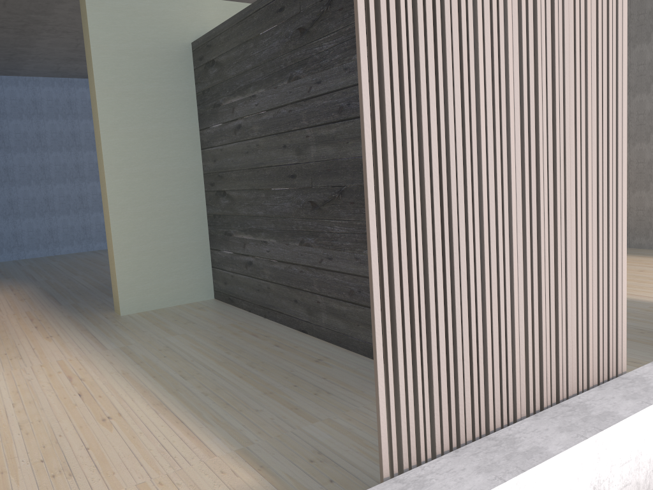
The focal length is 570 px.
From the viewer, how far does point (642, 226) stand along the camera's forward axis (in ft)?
19.7

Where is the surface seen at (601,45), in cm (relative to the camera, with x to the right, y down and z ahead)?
(86, -63, 178)

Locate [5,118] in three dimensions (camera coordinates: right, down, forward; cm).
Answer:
(-482, -190, 849)

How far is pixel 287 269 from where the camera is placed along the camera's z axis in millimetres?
3743

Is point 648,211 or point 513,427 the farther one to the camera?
point 648,211

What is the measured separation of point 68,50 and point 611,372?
731cm

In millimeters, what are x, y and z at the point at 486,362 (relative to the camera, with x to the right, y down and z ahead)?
(452, 332, 1595)

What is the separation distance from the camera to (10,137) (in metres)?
8.54

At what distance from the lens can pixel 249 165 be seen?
159 inches

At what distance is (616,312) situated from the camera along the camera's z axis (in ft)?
6.42

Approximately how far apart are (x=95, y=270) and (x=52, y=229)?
2479 millimetres

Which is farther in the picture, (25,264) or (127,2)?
(25,264)

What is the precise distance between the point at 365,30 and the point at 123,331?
10.8 feet

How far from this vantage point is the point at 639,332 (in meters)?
3.24

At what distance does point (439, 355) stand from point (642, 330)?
2.34 m

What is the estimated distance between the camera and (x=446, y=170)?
149 cm

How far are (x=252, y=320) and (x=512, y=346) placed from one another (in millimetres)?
2641

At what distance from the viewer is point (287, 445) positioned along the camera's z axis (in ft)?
7.04

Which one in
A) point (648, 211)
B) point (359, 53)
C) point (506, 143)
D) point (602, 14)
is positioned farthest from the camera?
point (648, 211)

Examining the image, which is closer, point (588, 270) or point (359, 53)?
point (359, 53)

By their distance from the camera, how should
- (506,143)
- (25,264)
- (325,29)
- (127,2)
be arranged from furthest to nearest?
(25,264) → (127,2) → (325,29) → (506,143)

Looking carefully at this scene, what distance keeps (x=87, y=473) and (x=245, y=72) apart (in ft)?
9.06

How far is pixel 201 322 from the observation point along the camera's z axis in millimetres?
4106
